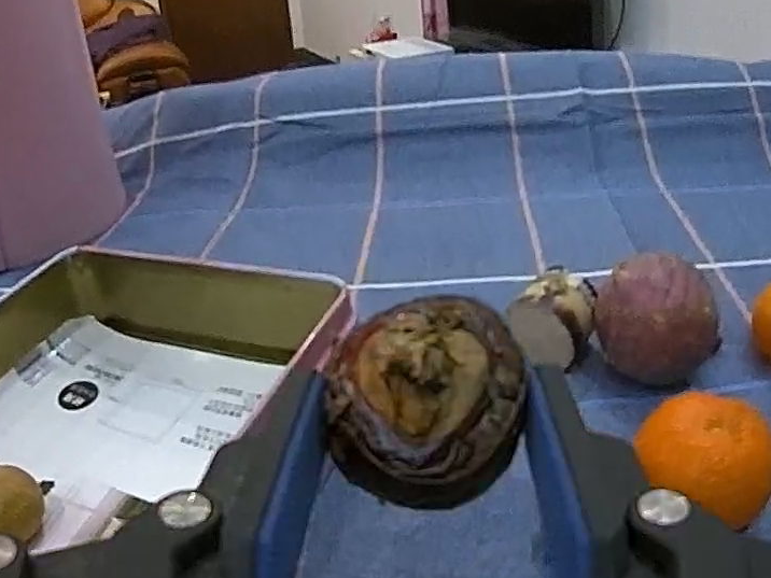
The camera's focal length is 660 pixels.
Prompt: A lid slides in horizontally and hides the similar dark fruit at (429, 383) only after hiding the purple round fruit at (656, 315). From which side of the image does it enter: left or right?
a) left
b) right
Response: b)

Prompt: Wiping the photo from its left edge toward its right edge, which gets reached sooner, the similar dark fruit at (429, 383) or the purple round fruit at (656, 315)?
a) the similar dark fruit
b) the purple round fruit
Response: a)

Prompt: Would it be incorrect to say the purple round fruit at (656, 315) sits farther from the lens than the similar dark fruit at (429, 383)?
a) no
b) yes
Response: a)

